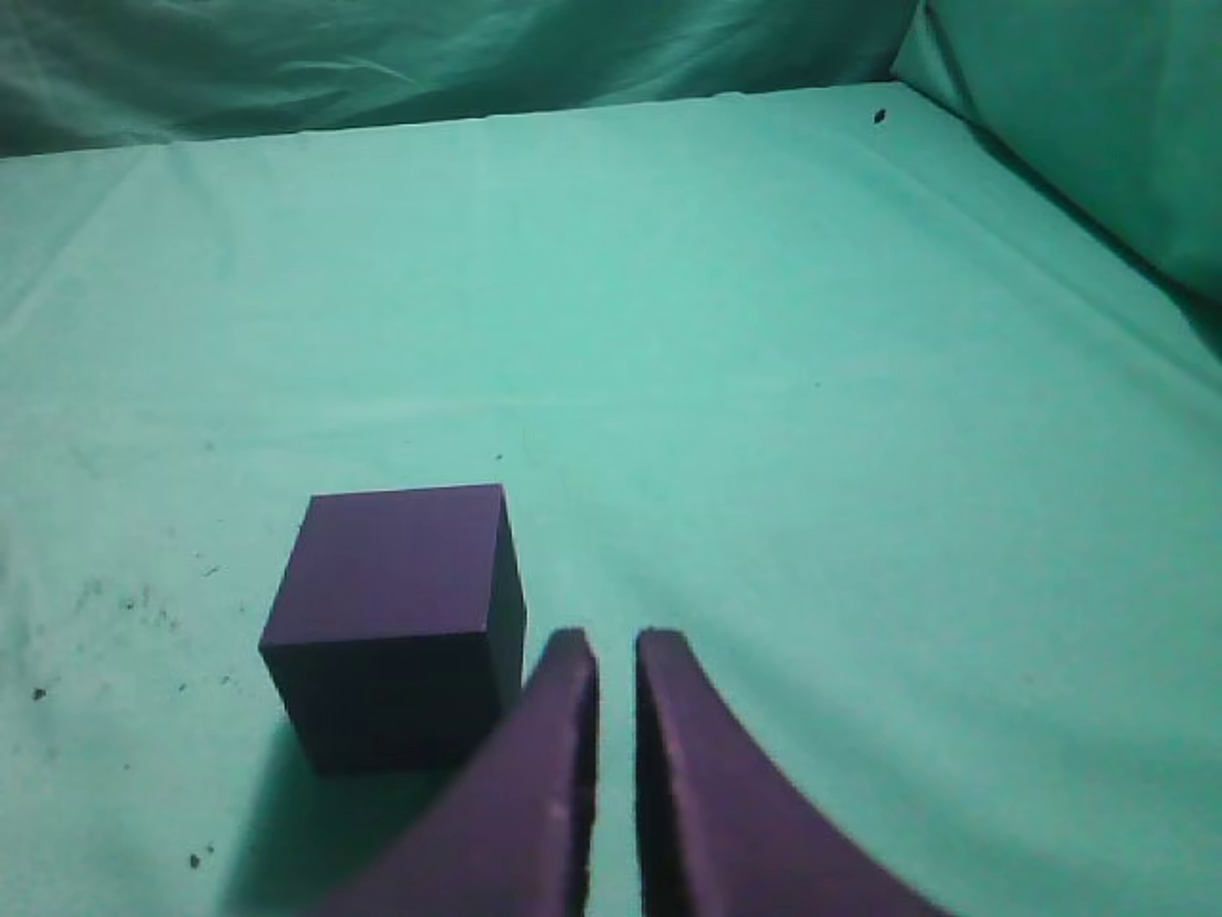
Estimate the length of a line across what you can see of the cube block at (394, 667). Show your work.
Physical size ≈ 7.7 cm
Edges: (383, 491), (401, 771)
Size in pixels = √((401 - 383)² + (771 - 491)²) = 281 px
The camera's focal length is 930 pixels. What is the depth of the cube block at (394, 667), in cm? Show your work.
Depth = focal length · physical size / size in pixels = 930 · 7.7 / 281 = 25.5 cm
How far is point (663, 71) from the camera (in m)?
0.685
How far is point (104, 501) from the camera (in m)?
0.360
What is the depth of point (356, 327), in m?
0.452
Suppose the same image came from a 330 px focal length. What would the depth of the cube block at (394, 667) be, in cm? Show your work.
Depth = focal length · physical size / size in pixels = 330 · 7.7 / 281 = 9.0 cm
